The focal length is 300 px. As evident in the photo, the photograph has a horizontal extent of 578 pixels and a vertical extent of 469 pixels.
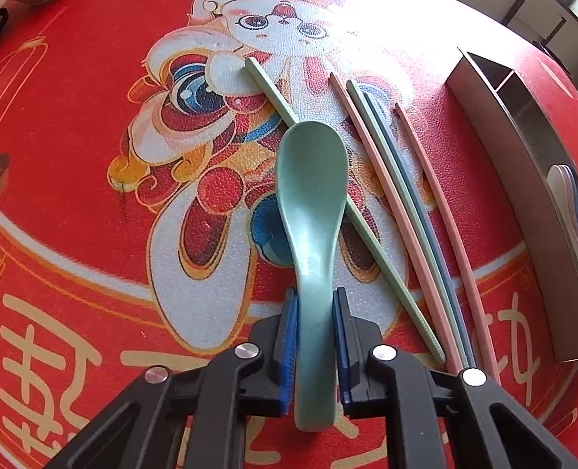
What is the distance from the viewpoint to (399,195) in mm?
160

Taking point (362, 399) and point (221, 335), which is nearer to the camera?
point (362, 399)

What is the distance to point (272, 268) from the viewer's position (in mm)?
137

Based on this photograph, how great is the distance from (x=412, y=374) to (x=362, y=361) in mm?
16

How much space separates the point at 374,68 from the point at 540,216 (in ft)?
0.576

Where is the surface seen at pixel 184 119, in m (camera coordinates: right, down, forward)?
(-0.063, -0.067, 0.159)

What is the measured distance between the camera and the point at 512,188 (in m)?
0.177

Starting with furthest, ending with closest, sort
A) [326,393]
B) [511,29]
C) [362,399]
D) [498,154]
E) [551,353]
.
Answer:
1. [511,29]
2. [498,154]
3. [551,353]
4. [326,393]
5. [362,399]

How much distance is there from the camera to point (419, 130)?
190 millimetres

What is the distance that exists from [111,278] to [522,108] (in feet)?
1.194

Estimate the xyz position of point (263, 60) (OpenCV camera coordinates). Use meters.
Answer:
(-0.021, -0.126, 0.190)

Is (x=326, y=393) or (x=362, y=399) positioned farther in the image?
(x=326, y=393)

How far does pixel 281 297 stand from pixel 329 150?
2.97 inches

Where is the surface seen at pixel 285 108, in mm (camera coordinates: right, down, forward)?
(-3, -76, 168)

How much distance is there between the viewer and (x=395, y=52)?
22.8cm

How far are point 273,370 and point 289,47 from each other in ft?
0.731

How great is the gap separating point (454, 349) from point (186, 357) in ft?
0.427

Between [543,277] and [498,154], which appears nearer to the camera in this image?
[543,277]

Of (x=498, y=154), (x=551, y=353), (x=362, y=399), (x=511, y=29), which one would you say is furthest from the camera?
(x=511, y=29)

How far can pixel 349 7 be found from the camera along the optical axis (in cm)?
25.2

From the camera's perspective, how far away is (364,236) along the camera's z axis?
0.147 m

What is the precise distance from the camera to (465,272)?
0.487 ft

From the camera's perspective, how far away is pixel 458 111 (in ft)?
0.693
